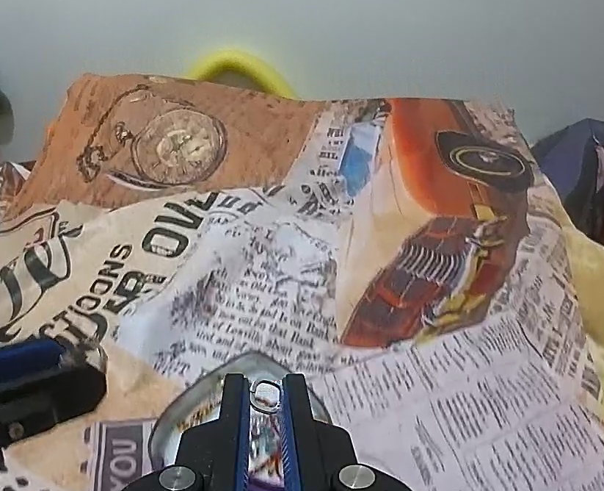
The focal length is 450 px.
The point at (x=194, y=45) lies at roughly 1.29 m from the camera.
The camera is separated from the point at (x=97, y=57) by 1.31 m.
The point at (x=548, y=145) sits 1.24 m from the camera.
